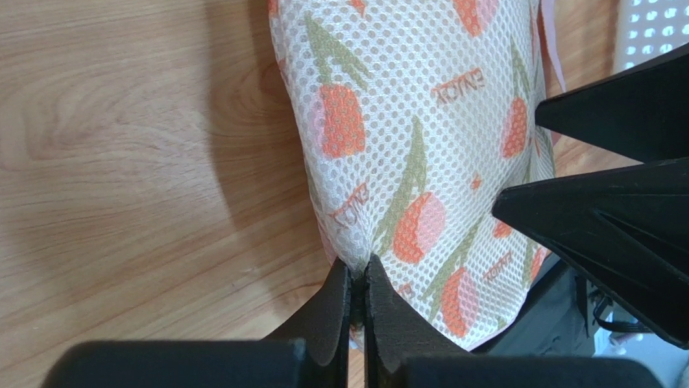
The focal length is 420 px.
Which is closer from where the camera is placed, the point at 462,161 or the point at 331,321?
the point at 331,321

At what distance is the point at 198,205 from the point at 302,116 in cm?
5.1

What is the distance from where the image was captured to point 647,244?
0.449 ft

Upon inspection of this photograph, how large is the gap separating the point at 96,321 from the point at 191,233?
0.124 ft

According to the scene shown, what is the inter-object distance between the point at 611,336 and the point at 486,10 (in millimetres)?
400

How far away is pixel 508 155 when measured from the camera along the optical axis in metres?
0.17

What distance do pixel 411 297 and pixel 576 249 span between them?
6.5cm

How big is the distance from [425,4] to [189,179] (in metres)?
0.09

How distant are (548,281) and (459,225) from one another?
199 mm

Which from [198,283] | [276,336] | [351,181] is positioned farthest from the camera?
[198,283]

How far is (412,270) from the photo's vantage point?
15.4 centimetres

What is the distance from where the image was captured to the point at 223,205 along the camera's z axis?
149mm

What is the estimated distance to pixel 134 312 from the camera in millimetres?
135

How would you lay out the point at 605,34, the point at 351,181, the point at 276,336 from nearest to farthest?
the point at 276,336 < the point at 351,181 < the point at 605,34

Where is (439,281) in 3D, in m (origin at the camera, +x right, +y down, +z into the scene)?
(0.038, 0.035, 0.164)

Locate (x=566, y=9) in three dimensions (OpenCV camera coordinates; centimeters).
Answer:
(14.6, -12.1, 27.4)

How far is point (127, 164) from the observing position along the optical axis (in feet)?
0.42

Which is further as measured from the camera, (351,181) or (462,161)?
(462,161)

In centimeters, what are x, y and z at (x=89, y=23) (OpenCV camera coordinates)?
(-7.0, -4.7, 11.9)

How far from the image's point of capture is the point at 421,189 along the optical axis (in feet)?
0.47

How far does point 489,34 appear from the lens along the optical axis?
14.6cm

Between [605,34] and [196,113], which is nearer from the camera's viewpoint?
[196,113]

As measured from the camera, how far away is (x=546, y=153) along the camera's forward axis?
0.20 metres
